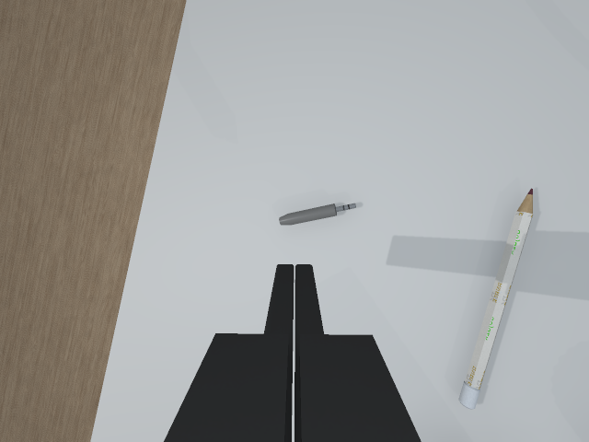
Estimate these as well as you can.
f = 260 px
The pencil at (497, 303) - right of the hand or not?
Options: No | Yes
Yes
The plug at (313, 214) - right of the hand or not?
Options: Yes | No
Yes
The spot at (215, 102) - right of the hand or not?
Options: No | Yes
No
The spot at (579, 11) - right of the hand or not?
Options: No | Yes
Yes
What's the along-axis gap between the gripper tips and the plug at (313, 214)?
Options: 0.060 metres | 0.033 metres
0.060 metres
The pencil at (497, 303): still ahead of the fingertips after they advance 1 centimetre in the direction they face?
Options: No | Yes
Yes
